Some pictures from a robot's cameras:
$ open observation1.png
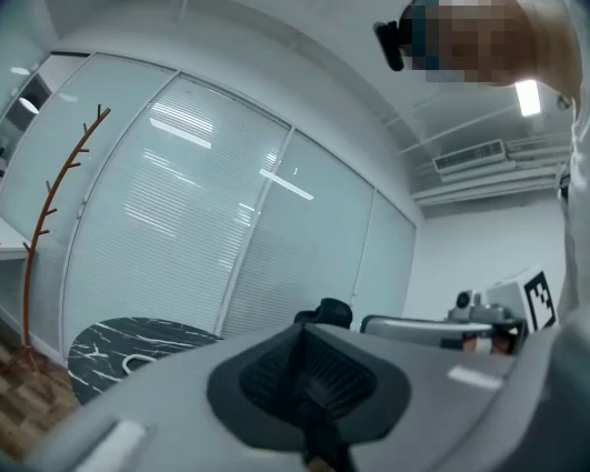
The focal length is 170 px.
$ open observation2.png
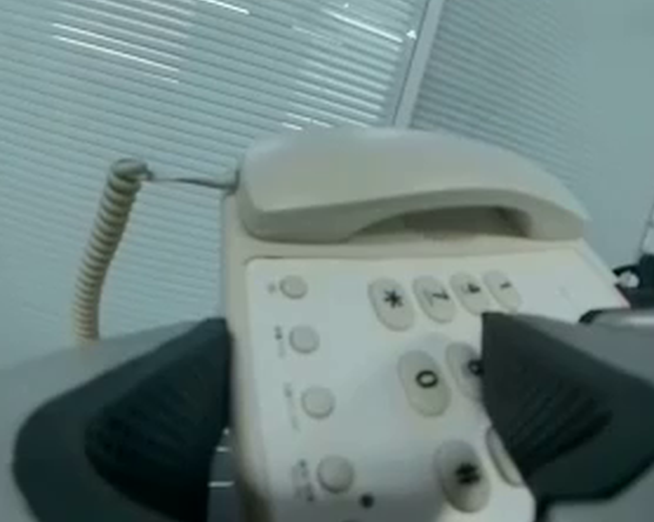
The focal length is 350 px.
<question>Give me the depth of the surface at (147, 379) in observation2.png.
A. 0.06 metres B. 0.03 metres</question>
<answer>A</answer>
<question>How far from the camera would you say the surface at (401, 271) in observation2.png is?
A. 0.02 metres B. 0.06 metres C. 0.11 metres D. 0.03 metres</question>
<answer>C</answer>
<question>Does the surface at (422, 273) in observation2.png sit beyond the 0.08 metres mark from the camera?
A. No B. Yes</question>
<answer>B</answer>
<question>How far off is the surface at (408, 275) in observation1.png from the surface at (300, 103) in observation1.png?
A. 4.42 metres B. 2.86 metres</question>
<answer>B</answer>
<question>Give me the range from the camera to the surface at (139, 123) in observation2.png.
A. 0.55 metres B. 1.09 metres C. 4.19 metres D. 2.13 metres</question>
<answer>A</answer>
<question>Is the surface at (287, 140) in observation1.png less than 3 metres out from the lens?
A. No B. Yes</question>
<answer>B</answer>
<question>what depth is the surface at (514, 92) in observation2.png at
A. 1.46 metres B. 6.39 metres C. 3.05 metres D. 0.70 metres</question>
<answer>D</answer>
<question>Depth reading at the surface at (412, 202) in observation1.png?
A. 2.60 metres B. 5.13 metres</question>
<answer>A</answer>
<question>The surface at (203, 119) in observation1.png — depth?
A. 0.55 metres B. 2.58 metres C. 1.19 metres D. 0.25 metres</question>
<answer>C</answer>
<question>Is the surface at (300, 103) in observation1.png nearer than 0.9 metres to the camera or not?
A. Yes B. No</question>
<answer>B</answer>
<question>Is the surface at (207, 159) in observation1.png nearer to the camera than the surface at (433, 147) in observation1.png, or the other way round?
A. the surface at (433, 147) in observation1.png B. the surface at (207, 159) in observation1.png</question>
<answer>B</answer>
